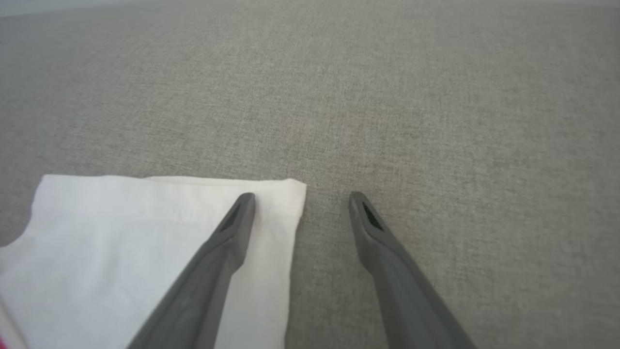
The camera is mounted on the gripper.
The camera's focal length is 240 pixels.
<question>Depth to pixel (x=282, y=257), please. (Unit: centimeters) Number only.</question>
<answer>11.1</answer>
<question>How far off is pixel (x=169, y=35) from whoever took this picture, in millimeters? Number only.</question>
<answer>182</answer>
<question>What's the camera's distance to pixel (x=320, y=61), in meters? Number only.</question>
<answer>0.158</answer>
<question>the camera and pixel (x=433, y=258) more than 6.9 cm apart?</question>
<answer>yes</answer>
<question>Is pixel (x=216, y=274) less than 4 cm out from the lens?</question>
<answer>no</answer>
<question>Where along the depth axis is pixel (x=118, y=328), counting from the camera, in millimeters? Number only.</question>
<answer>102</answer>
